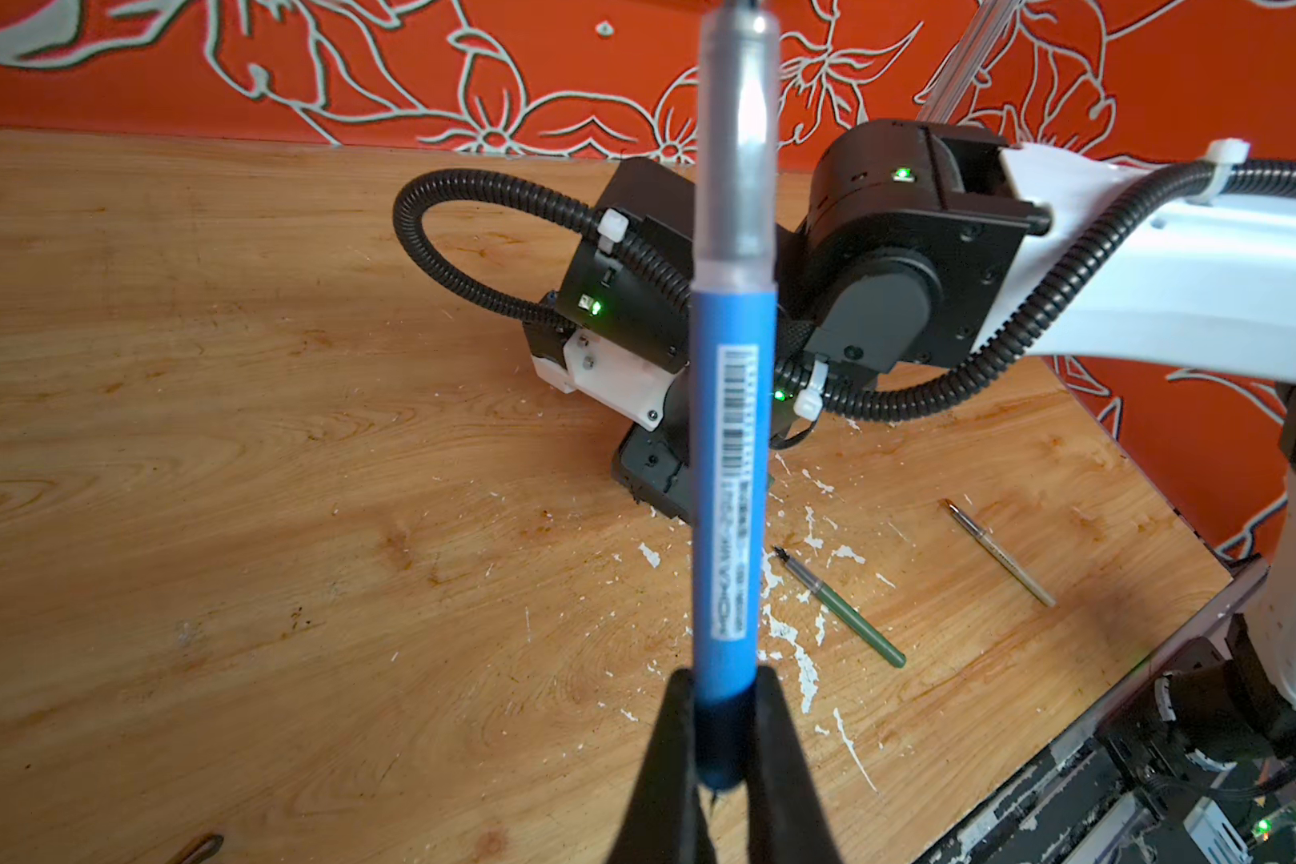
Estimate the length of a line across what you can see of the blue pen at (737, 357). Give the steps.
True span ≈ 1.1 cm
Edges: (690, 356), (771, 359)
Span in the image = sqrt((771 - 690)^2 + (359 - 356)^2) = 81 px
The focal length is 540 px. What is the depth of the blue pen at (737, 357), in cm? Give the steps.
Distance = focal length * true span / span in the image = 540 * 1.1 / 81 = 7.3 cm
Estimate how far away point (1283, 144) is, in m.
0.58
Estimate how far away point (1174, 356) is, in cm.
19.6
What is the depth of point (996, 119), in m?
0.85
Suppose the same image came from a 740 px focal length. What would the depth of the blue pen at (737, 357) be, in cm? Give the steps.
Distance = focal length * true span / span in the image = 740 * 1.1 / 81 = 10.0 cm
